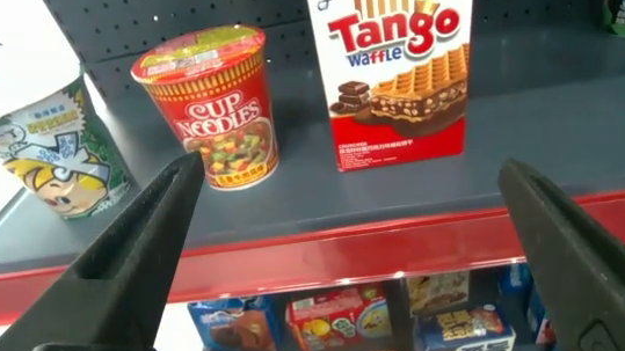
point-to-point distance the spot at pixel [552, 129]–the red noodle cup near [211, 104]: 26.0 cm
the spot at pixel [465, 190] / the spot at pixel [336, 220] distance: 9.0 cm
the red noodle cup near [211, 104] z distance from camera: 25.4 cm
